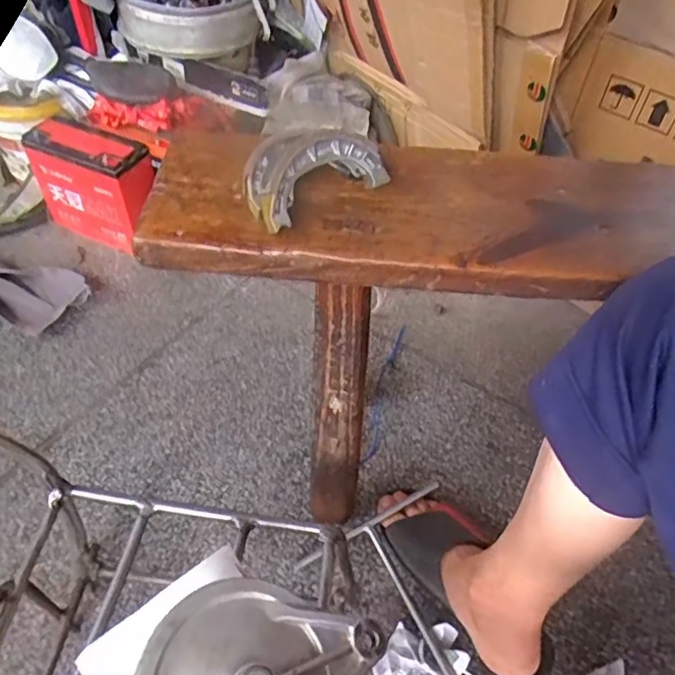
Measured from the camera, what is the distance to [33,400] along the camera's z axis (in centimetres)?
80.7

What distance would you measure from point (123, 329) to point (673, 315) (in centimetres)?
76.5

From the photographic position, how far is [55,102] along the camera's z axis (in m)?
0.993

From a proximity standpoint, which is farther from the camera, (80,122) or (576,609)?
(80,122)

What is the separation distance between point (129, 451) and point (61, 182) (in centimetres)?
48.5

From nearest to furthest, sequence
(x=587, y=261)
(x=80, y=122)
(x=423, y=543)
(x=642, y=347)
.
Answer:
(x=642, y=347)
(x=587, y=261)
(x=423, y=543)
(x=80, y=122)

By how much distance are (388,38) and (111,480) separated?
0.711 meters

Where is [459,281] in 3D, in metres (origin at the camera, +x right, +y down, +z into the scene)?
(0.086, -0.040, 0.417)

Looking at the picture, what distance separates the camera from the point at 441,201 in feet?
1.483

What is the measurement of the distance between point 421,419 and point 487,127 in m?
0.413

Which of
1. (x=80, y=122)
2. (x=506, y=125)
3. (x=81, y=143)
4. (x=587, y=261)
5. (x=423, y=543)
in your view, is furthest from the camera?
(x=80, y=122)

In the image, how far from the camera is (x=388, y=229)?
43.0cm

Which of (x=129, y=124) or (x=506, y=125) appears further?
(x=129, y=124)

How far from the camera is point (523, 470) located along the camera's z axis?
0.764 m

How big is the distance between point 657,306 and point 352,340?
21.9 cm

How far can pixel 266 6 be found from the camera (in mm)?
930

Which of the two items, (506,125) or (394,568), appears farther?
(506,125)

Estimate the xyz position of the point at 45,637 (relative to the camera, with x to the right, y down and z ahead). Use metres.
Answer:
(-0.300, 0.309, 0.605)

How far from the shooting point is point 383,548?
671 mm

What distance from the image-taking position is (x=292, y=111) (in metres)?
0.931

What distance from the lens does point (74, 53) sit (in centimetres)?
102.7

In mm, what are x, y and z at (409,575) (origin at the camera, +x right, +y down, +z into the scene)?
(81, 267, 660)

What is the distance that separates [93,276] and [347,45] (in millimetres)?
560
